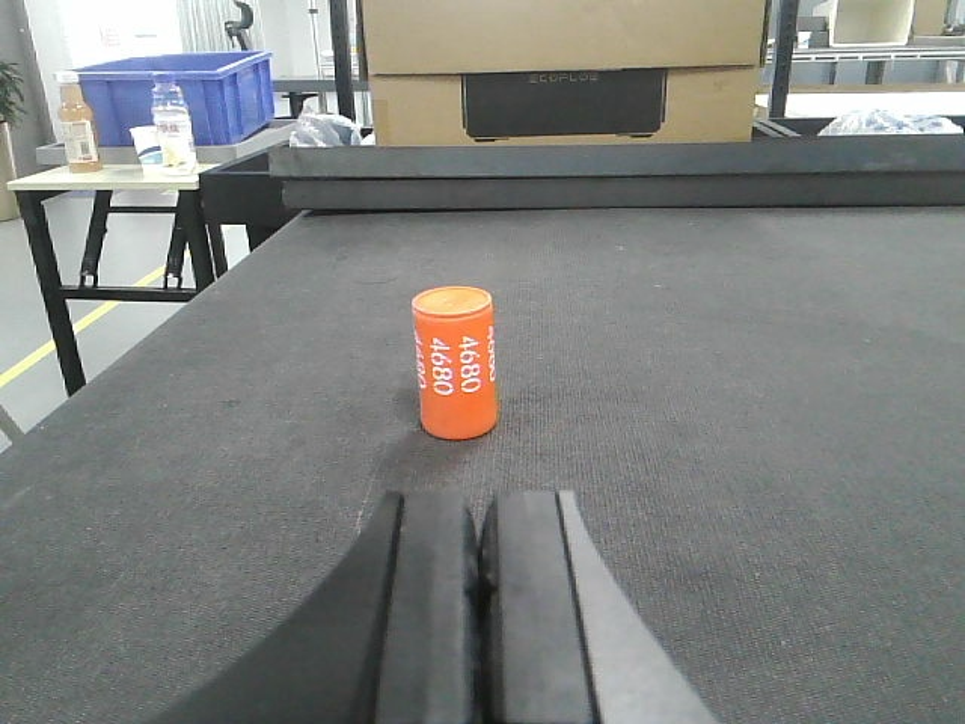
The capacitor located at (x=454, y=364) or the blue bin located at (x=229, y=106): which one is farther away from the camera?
The blue bin.

